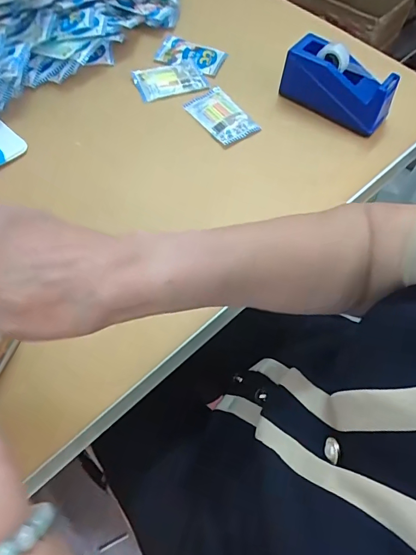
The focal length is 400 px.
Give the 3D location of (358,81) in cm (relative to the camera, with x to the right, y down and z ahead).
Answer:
(20.1, -26.2, 53.7)

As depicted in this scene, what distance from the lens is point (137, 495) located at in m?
0.488

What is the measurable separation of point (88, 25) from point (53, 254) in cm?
51.5

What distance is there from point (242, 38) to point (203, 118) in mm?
495

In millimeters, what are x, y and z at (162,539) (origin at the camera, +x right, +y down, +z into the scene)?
(-53, 304, 463)

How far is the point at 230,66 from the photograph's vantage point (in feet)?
2.031

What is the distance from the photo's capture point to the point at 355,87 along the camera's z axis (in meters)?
0.543

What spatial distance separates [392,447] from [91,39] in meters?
0.623

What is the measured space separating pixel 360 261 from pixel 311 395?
12.3 centimetres

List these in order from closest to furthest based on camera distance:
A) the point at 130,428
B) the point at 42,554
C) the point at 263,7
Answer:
the point at 42,554, the point at 130,428, the point at 263,7

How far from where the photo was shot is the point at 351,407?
258mm

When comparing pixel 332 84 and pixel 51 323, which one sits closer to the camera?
pixel 51 323

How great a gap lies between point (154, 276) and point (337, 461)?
17.0 centimetres

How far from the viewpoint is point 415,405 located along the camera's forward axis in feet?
0.714

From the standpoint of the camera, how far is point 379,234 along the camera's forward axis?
31.8cm

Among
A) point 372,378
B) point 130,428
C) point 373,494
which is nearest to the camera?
point 373,494

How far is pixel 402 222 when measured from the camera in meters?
0.313

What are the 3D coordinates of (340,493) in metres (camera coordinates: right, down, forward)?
(0.076, 0.124, 0.231)

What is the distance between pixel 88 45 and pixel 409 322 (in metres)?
0.574

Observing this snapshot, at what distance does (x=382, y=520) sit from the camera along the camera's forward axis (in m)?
0.203

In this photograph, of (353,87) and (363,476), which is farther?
(353,87)

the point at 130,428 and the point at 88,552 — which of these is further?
the point at 88,552

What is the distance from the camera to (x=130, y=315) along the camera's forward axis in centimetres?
22.5
